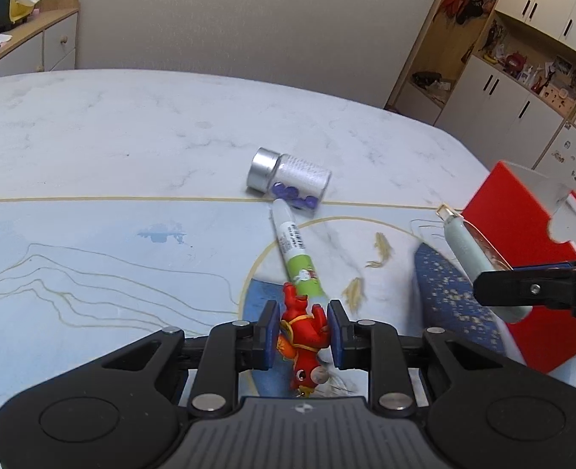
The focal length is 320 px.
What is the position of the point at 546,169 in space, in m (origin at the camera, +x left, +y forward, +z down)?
(-1.636, 1.503, -0.416)

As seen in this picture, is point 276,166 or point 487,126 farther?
point 487,126

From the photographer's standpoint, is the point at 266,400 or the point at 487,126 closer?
the point at 266,400

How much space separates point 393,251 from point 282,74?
102.1cm

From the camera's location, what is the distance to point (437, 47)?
2429mm

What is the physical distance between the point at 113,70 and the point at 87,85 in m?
0.069

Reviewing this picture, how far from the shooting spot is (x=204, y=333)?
0.185 meters

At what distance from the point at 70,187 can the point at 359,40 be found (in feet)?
3.861

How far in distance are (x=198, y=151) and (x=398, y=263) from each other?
22.4 centimetres

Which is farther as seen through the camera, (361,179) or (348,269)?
(361,179)

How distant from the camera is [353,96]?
1.241 m

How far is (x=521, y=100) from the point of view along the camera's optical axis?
5.291 feet

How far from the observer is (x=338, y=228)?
0.289m

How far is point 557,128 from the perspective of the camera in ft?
4.535

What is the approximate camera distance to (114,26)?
77.5 centimetres

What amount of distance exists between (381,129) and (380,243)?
0.289 meters

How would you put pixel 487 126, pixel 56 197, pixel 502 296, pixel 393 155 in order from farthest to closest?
pixel 487 126
pixel 393 155
pixel 56 197
pixel 502 296

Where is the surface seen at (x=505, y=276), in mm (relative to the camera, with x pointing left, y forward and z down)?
(-100, 122, 20)

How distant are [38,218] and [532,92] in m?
2.469

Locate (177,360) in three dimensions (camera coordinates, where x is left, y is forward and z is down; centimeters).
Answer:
(3.2, 8.2, 3.6)

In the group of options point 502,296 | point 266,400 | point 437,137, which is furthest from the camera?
point 437,137

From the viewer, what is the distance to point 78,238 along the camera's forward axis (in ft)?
0.654

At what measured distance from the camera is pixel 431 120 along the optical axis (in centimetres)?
247.9
